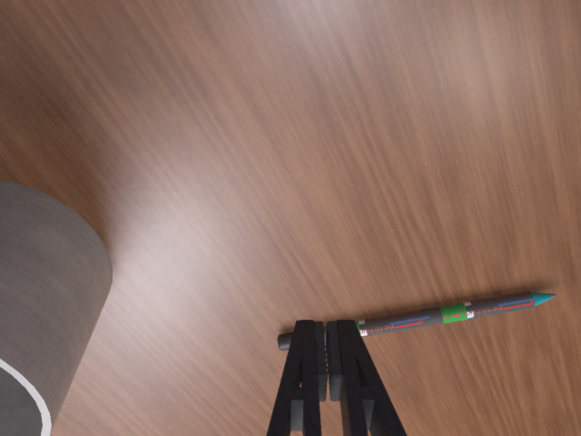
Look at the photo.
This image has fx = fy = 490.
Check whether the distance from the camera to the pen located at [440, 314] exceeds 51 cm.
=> No.
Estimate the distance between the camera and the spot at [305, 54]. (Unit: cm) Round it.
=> 18
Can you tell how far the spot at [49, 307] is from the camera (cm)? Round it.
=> 18
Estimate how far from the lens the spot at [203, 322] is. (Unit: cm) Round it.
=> 26
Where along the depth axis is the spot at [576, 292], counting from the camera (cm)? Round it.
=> 25
